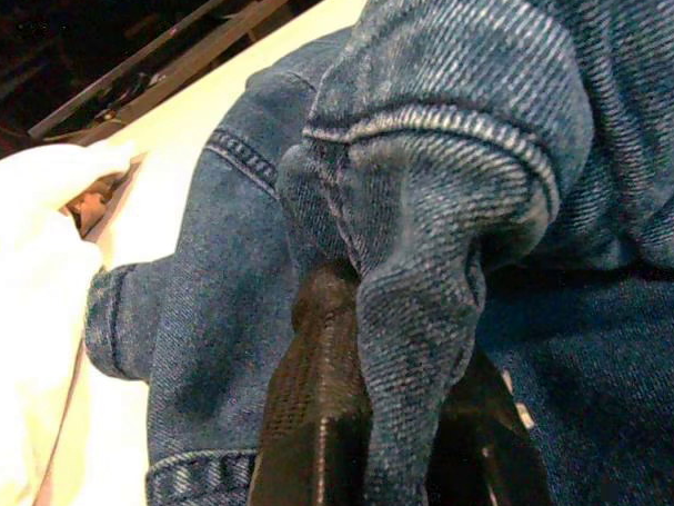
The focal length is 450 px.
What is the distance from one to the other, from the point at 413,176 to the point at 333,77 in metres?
0.02

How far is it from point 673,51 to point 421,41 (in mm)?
36

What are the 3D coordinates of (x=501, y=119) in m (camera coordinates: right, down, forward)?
(0.019, -0.016, 0.053)

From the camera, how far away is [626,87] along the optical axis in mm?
64

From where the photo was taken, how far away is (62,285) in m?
0.30

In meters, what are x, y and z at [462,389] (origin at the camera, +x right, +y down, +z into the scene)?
(0.017, 0.018, 0.060)

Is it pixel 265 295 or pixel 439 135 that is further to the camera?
pixel 265 295

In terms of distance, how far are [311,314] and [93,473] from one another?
0.20 meters

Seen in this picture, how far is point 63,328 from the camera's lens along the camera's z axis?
0.27 m

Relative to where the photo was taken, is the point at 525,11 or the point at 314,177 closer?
the point at 525,11

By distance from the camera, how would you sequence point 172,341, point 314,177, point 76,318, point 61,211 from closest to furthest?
point 314,177 → point 172,341 → point 76,318 → point 61,211

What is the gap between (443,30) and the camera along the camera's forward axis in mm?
56

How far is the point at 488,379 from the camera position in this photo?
63mm

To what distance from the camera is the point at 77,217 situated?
1.268 ft

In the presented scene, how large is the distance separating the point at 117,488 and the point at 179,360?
13.6cm

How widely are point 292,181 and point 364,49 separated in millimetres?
32

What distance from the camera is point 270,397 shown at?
0.217ft

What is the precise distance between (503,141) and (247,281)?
77 mm

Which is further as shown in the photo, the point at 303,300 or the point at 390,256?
the point at 303,300

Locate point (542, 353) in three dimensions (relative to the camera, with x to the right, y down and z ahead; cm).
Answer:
(4.3, 2.1, 9.4)

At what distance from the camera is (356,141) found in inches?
2.52

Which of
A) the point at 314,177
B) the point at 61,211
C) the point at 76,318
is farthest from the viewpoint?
the point at 61,211

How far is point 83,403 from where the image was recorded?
0.25m
